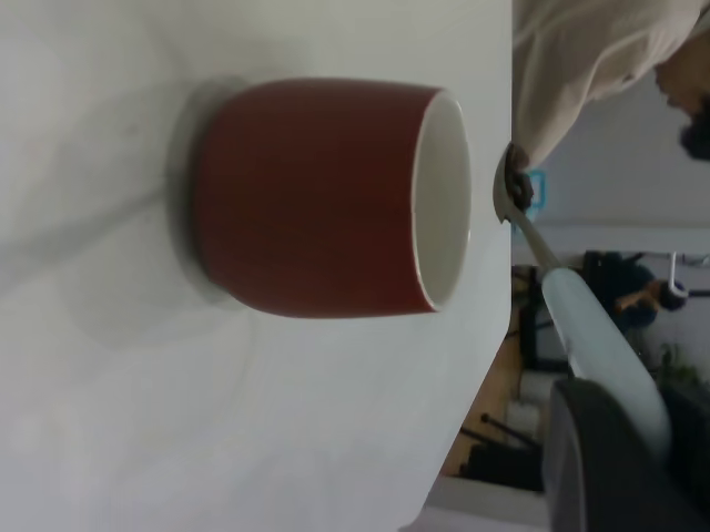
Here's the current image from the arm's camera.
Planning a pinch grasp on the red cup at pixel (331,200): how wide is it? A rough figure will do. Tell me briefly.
About 11 cm.
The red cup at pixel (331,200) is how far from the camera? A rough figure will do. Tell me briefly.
Close to 22 cm.
